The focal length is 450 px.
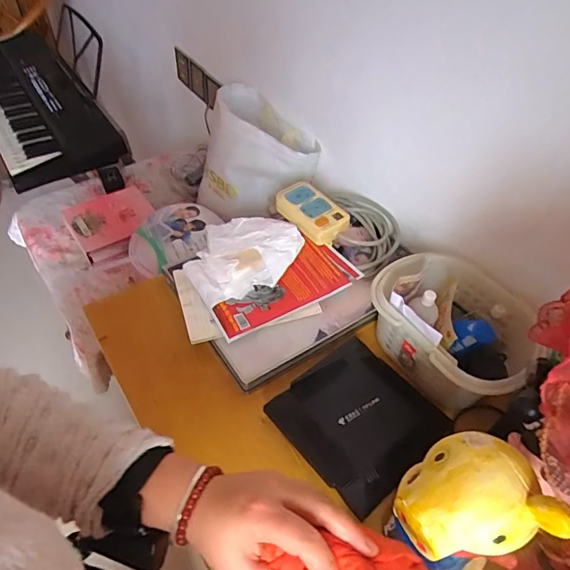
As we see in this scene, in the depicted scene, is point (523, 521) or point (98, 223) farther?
point (98, 223)

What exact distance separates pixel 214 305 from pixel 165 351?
95 mm

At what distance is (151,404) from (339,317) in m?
0.298

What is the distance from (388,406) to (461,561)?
18.8 cm

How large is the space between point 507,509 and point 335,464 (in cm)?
21.6

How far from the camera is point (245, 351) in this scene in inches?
24.31

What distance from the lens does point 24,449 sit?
33.2cm

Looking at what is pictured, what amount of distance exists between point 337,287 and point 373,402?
0.187m

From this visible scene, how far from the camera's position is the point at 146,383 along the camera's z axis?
631 millimetres

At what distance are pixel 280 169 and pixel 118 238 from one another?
0.403 meters

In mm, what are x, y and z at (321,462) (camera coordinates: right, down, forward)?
(43, 208, 525)

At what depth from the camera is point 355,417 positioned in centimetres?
56.0

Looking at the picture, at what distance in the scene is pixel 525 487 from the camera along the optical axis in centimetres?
34.6

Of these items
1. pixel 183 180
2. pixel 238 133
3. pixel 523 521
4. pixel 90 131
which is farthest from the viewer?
pixel 90 131

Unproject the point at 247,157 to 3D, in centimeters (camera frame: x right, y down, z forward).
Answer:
(-7.4, -25.1, 88.0)

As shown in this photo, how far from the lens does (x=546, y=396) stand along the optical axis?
12.58 inches

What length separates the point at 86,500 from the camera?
1.103 ft

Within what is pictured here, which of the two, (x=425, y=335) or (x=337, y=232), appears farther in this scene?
(x=337, y=232)

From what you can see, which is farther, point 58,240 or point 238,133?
point 58,240

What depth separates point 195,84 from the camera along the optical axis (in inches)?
49.30

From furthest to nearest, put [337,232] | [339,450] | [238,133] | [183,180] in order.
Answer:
[183,180] → [238,133] → [337,232] → [339,450]

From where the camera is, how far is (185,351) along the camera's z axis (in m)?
0.633

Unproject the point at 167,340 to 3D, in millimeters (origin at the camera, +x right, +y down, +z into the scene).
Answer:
(-172, 81, 648)
